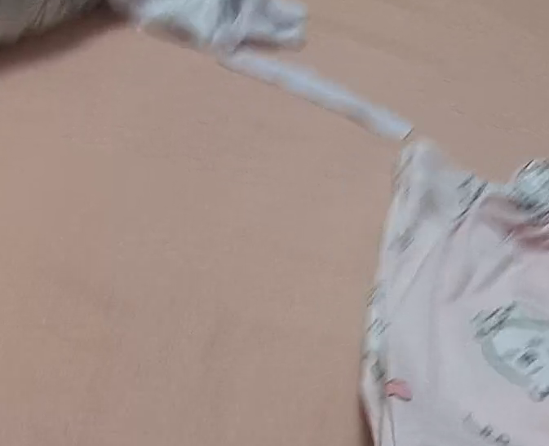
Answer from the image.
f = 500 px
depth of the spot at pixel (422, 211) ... 22 centimetres.
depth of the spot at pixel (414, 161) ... 25 centimetres.
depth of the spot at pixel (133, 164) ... 22 centimetres.
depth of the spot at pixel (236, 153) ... 24 centimetres.
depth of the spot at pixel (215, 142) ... 24 centimetres.
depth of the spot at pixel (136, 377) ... 16 centimetres.
